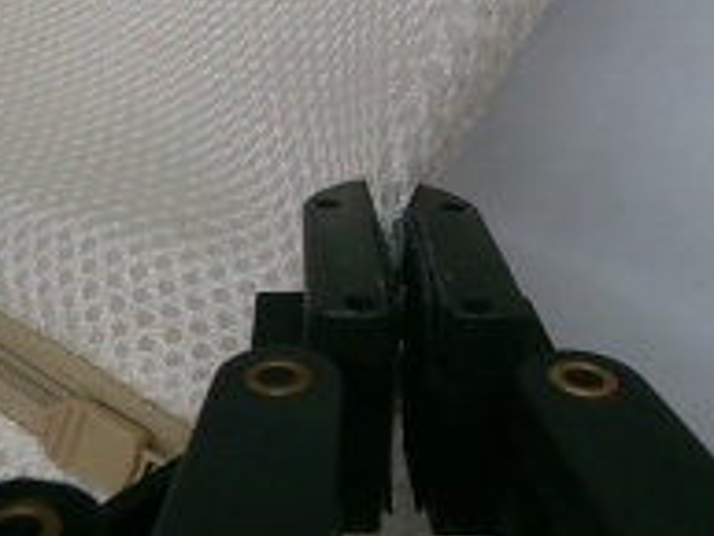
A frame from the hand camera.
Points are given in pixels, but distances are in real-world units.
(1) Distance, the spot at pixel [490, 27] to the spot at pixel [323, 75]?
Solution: Straight line: 4.4 centimetres.
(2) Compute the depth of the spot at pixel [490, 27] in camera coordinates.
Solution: About 11.5 centimetres.
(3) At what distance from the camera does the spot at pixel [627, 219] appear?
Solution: It's about 14.6 centimetres away.
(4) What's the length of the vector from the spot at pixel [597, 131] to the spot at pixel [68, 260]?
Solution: Roughly 9.9 centimetres in a straight line.
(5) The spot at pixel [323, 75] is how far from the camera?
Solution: It's about 15.1 centimetres away.
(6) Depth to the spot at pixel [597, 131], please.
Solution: Approximately 15.4 centimetres.
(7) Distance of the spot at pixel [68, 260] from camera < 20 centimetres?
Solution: yes
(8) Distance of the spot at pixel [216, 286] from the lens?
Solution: Roughly 11.5 centimetres.
